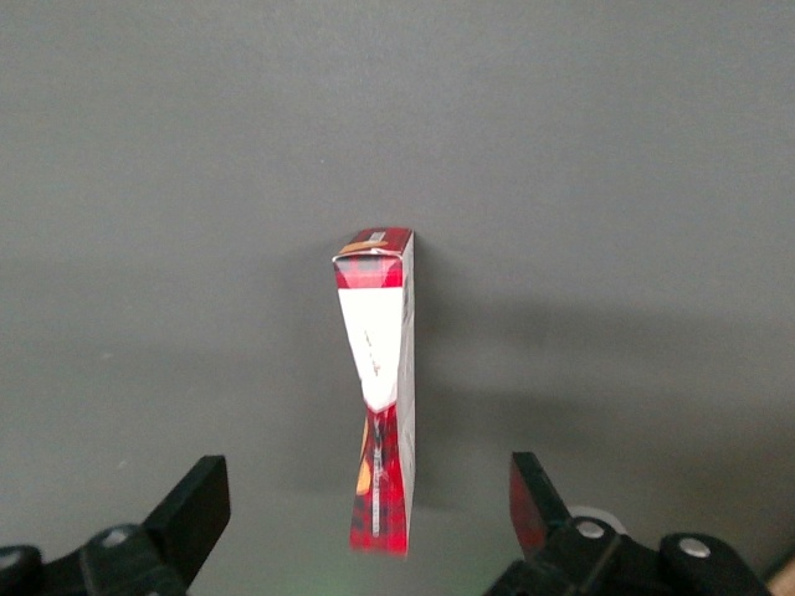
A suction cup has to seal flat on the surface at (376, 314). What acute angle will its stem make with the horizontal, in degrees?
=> 77°
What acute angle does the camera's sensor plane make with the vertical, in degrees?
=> 73°
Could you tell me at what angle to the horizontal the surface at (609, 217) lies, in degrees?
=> 0°
